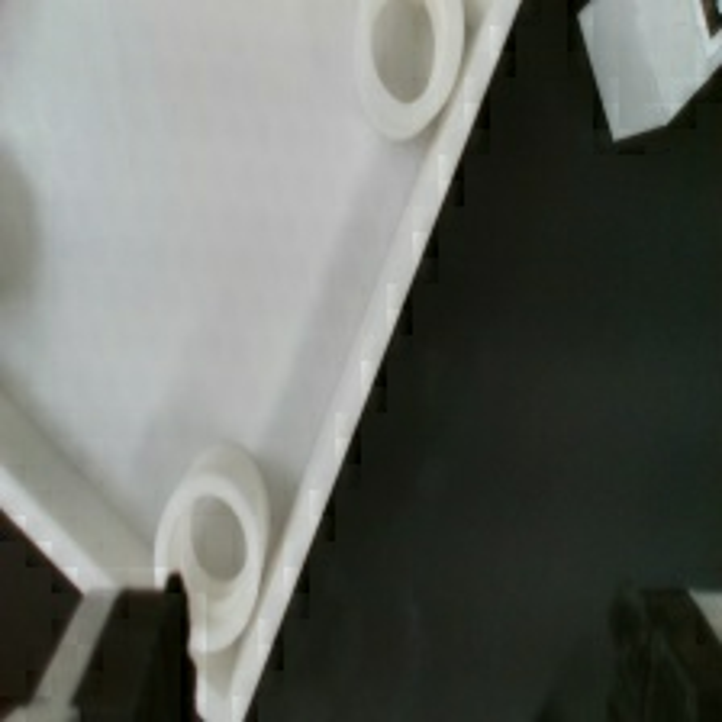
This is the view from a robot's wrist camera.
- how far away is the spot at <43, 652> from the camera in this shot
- 18.6cm
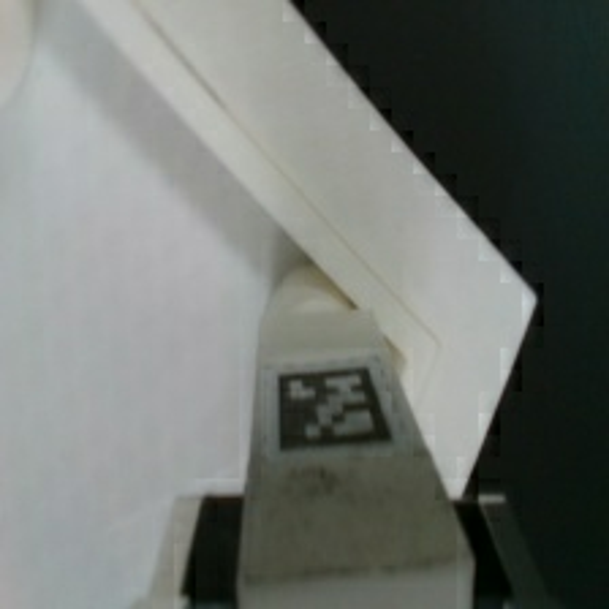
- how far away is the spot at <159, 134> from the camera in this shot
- 13.2cm
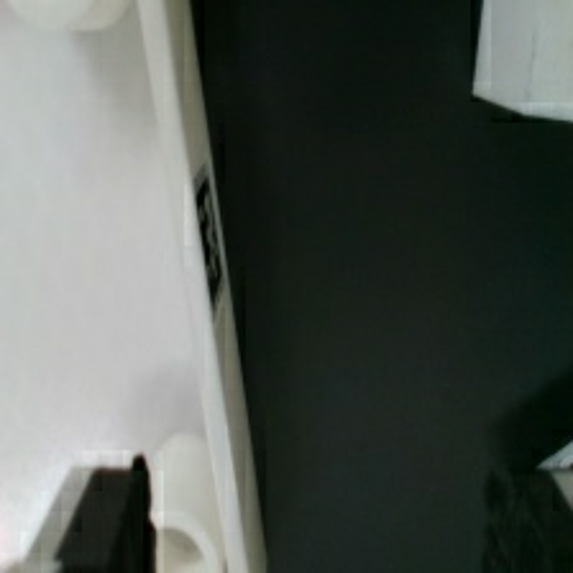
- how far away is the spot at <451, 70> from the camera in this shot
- 13.4cm
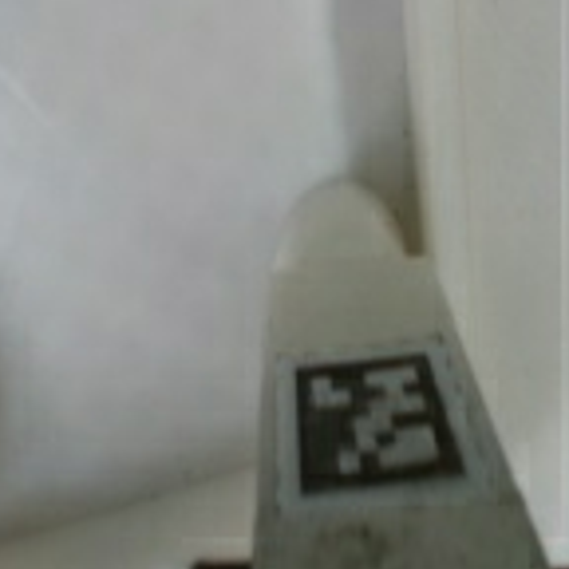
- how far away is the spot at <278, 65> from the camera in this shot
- 13.4cm
